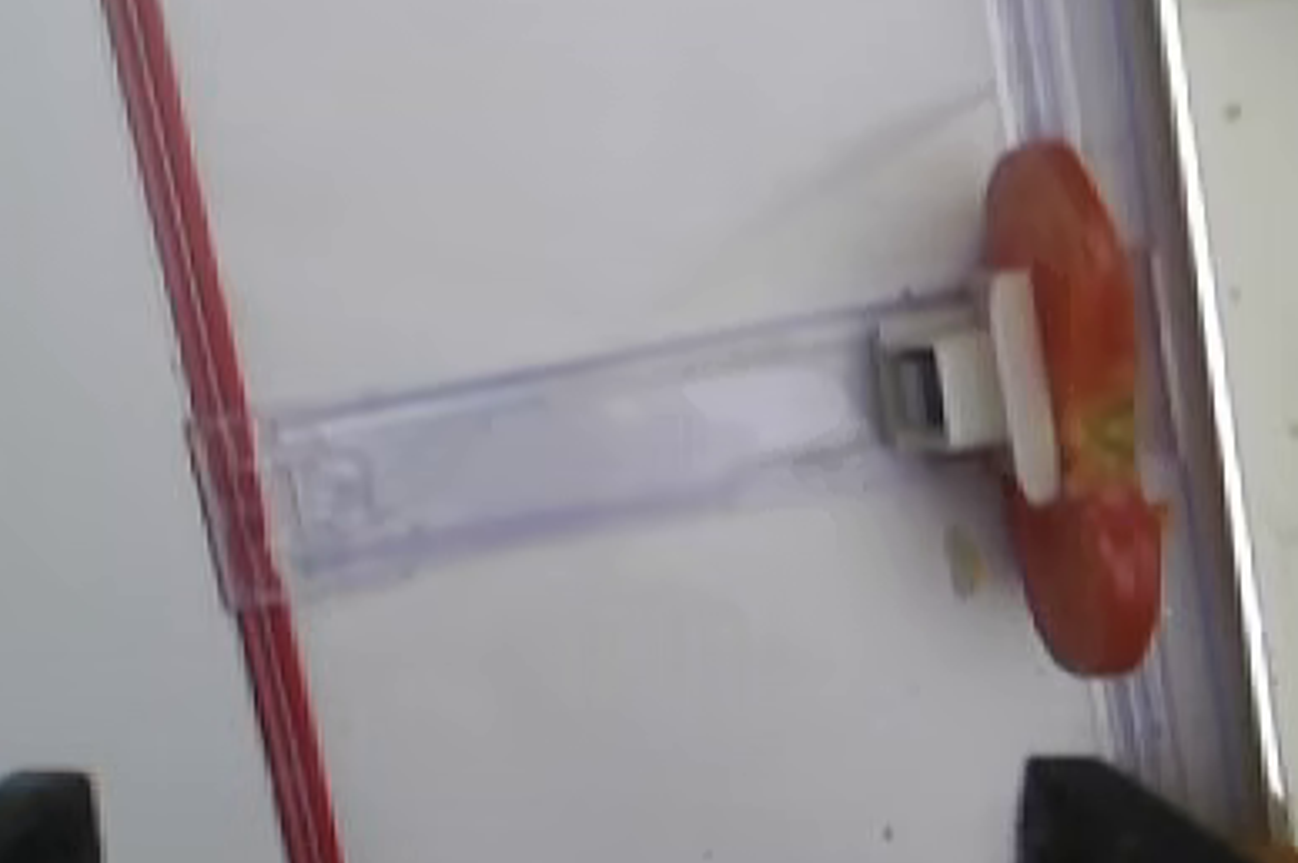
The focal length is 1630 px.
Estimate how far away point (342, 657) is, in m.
0.328
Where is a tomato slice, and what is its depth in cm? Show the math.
Pixel: (1085, 546)
Opposite edges: (1037, 146), (1106, 677)
Apparent span = √((1106 − 1037)² + (677 − 146)²) = 535 px
True span ≈ 8.9 cm
Distance = focal length × true span / apparent span = 1630 × 8.9 / 535 = 27.1 cm
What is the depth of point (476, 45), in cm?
31.2
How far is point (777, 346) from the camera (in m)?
0.320
